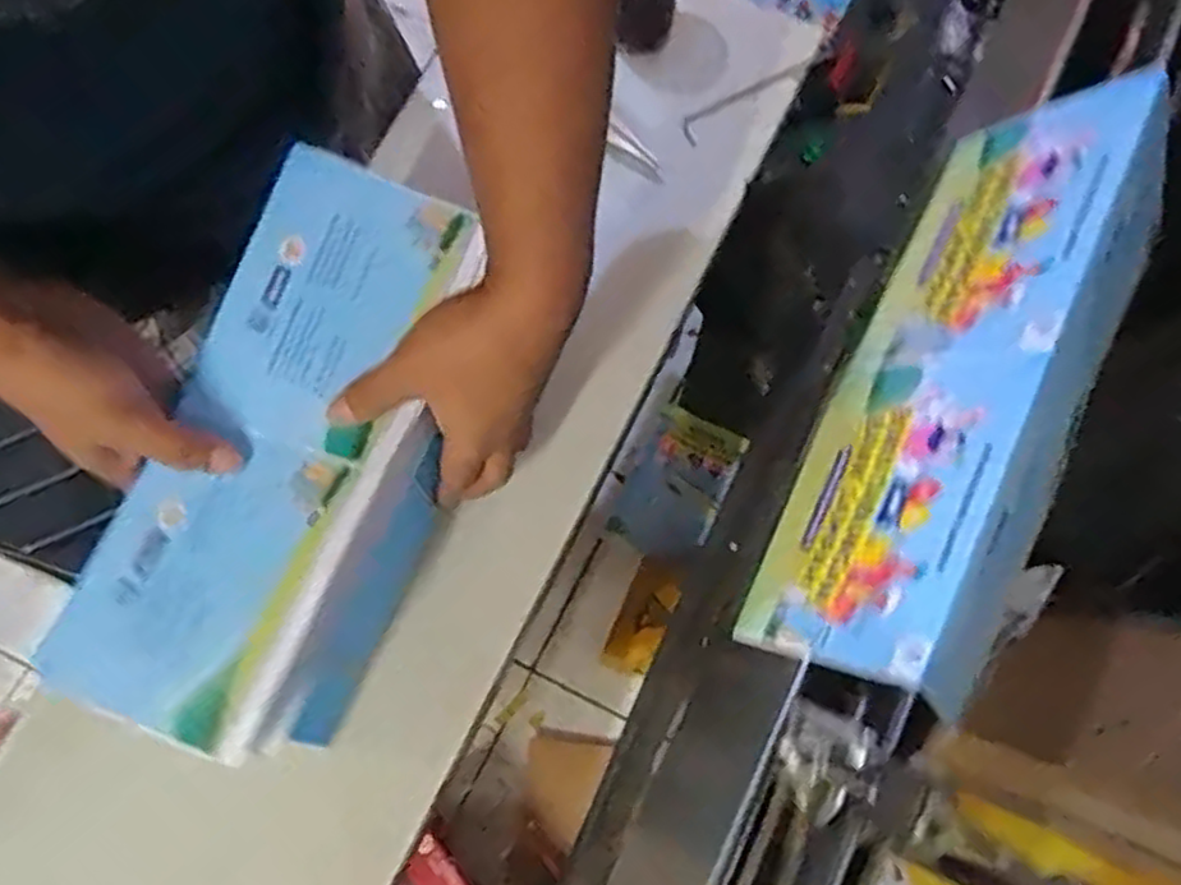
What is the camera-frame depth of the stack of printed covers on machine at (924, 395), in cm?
39.3
